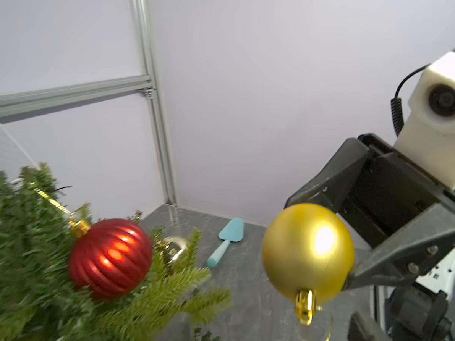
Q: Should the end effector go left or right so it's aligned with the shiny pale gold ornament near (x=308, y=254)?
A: Right.
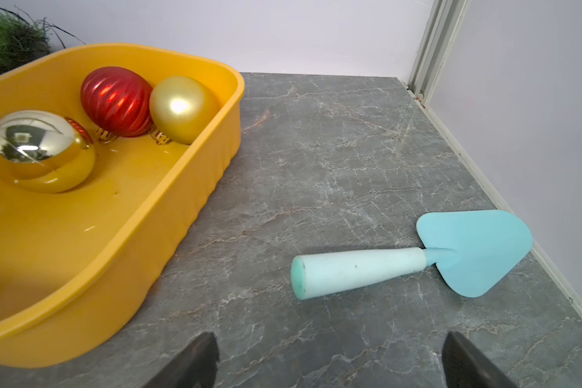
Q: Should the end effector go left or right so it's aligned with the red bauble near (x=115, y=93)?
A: Left.
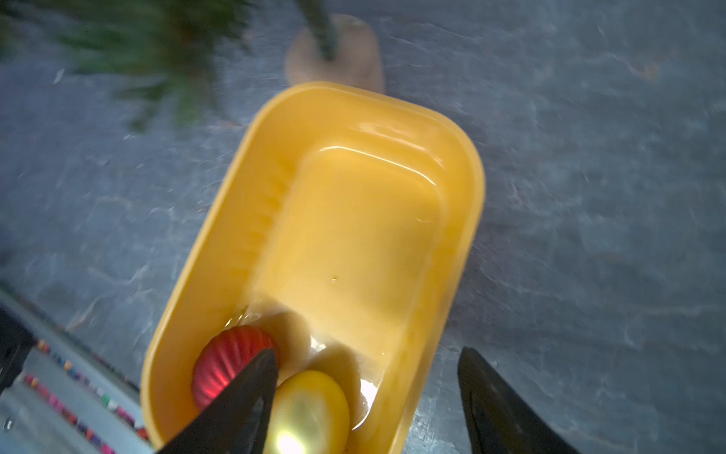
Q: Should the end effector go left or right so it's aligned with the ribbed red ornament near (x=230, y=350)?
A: Left.
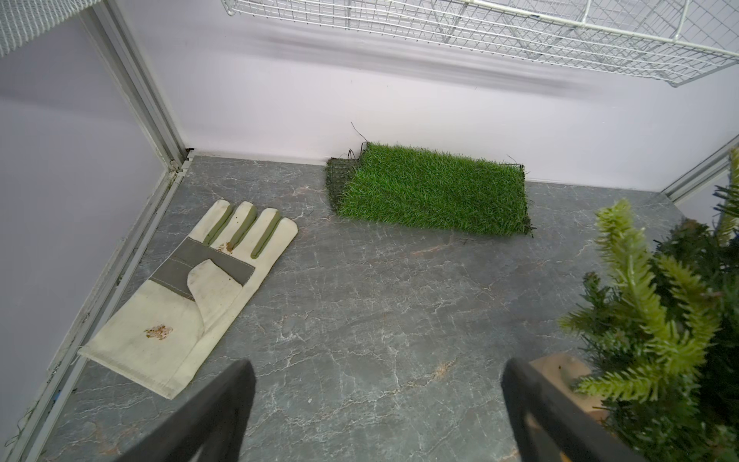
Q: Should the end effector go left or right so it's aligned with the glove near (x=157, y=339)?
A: Left.
